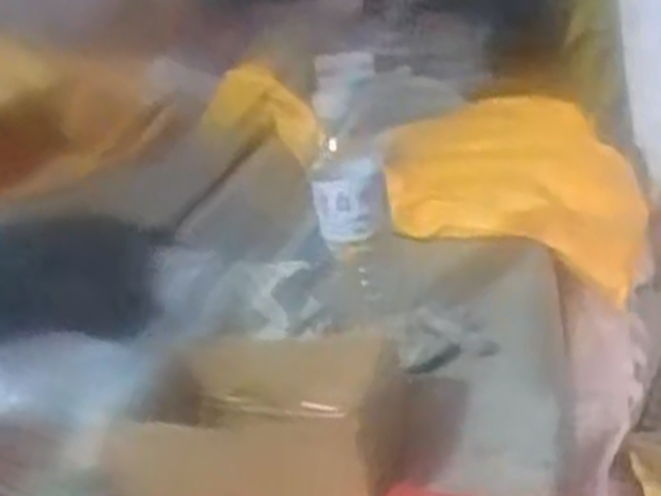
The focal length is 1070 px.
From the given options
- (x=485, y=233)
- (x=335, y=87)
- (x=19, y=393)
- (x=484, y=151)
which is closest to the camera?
(x=19, y=393)

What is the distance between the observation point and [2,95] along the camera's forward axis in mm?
1199

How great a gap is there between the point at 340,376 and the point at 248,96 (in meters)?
0.487

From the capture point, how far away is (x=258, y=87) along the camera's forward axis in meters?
1.201

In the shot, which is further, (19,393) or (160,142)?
(160,142)

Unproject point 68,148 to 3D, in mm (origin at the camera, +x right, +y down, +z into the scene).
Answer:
(-305, -116, 1245)

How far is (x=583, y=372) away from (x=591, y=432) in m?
0.072

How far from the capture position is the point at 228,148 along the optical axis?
1.219 meters

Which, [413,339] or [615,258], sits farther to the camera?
[615,258]

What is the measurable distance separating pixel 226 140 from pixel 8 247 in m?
0.376

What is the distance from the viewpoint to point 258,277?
0.922 metres

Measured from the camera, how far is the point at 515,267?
109.4 centimetres

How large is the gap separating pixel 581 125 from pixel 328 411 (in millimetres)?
672

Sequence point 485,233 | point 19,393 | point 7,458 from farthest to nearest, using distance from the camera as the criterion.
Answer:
point 485,233, point 19,393, point 7,458

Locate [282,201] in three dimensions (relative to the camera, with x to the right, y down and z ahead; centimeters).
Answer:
(-5.6, -5.4, 123.6)

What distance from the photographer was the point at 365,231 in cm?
90.6

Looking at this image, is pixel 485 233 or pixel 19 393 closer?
pixel 19 393

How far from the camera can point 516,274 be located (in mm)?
1091

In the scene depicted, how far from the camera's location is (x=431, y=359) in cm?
86.7

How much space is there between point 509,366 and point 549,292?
0.266 m

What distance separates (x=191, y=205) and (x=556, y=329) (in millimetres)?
445

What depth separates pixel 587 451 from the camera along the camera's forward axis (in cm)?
120.0

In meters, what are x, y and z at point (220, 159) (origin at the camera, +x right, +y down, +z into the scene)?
(-0.126, -0.101, 1.222)
